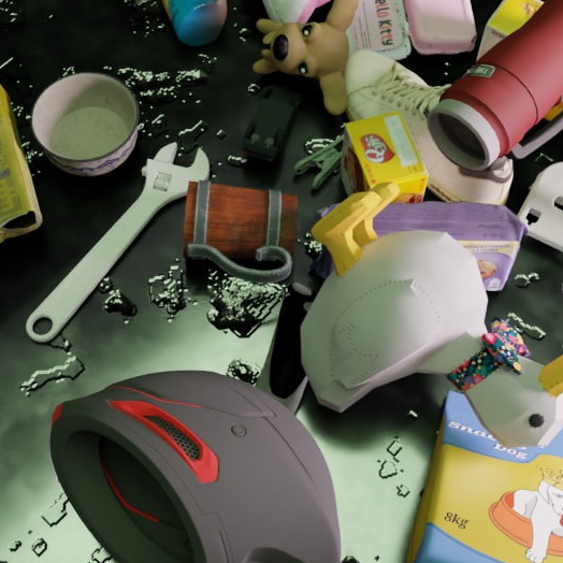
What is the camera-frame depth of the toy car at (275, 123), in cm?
108.9
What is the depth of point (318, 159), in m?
1.06
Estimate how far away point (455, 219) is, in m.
0.96
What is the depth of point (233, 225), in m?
0.95
